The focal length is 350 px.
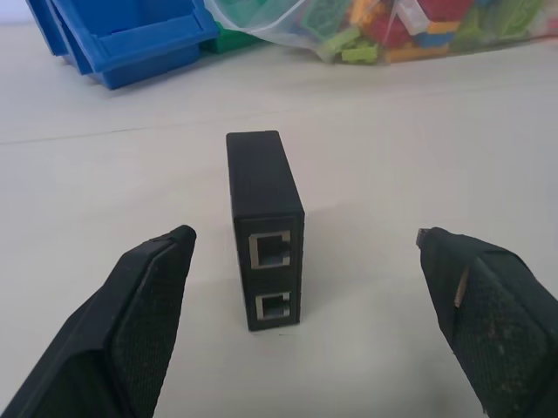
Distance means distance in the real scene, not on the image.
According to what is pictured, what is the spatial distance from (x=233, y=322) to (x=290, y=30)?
0.255 metres

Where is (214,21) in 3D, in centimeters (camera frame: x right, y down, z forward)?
(-6.0, -17.9, 32.1)

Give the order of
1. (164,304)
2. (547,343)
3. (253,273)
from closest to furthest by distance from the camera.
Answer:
(547,343)
(164,304)
(253,273)

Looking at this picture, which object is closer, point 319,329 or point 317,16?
point 319,329

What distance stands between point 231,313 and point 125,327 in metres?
0.063

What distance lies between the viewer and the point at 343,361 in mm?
107

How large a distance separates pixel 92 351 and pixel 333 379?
73mm

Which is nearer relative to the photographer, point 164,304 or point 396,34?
point 164,304

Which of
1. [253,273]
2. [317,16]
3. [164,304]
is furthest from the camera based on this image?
[317,16]

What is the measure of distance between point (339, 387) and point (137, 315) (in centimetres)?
6.7

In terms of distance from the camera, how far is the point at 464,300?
75mm

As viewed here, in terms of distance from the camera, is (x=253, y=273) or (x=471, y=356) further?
(x=253, y=273)

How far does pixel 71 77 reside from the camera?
32.5cm

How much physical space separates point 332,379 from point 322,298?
29 mm

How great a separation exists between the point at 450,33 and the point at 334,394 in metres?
0.325

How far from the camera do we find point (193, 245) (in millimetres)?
103

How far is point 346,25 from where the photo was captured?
0.291 m

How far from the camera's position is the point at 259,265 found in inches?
4.05

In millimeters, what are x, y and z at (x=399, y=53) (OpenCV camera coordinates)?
(109, -142, 307)

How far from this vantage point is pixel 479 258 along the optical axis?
0.072 metres

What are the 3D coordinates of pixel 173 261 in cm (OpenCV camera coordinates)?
(-2.6, 1.3, 8.4)

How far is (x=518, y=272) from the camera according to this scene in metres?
0.068

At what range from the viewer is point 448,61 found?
30.4cm
